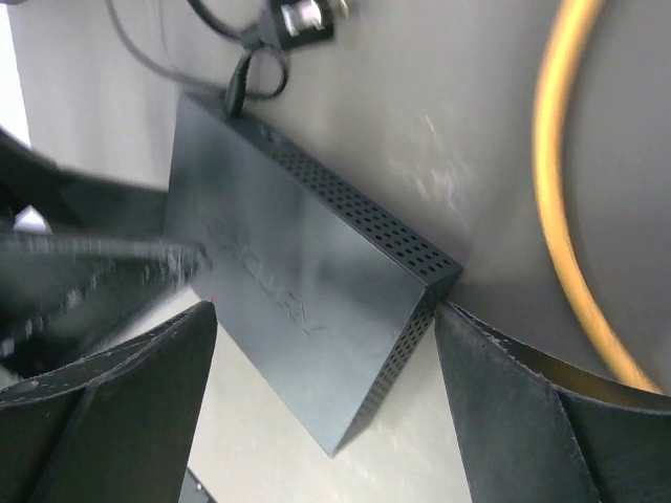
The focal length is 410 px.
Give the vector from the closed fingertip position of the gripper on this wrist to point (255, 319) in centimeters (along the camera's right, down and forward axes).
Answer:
(-3.5, 1.0, 4.7)

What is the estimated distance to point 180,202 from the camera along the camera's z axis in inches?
8.85

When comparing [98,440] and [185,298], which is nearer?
[98,440]

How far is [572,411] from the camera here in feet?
0.215

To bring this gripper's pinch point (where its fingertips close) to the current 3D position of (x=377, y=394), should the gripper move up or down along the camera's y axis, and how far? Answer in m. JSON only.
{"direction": "down", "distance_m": 0.037}

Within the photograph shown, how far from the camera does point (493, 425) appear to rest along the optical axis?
0.316 ft

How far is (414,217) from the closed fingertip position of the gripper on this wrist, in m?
0.048

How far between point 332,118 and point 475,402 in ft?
0.396

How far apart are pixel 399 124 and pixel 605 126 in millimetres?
65

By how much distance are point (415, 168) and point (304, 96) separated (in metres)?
0.065

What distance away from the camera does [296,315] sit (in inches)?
6.85

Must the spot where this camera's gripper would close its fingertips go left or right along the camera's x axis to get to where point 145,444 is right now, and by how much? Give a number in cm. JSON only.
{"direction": "left", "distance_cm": 3.9}

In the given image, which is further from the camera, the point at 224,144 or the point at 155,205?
the point at 155,205

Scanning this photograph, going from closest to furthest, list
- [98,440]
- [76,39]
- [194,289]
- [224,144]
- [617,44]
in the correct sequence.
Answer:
1. [98,440]
2. [617,44]
3. [224,144]
4. [194,289]
5. [76,39]

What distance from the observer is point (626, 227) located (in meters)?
0.107

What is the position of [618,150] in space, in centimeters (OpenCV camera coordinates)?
(7.3, -2.7, 10.5)

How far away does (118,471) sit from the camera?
3.15 inches

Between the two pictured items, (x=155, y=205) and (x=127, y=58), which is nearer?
(x=155, y=205)

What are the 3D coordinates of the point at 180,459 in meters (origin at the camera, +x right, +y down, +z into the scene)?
(-0.043, 0.057, 0.114)

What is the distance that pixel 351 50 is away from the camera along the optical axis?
15.7 cm

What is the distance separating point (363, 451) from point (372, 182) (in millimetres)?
129

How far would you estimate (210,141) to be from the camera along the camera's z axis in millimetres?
192

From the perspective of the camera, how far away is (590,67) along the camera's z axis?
0.106m

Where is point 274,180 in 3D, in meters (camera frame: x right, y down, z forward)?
(-0.025, -0.030, 0.167)

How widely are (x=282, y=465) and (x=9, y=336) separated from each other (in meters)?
0.169

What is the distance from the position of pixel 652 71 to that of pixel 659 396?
7.7cm

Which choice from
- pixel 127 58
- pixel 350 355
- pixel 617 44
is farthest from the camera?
pixel 127 58
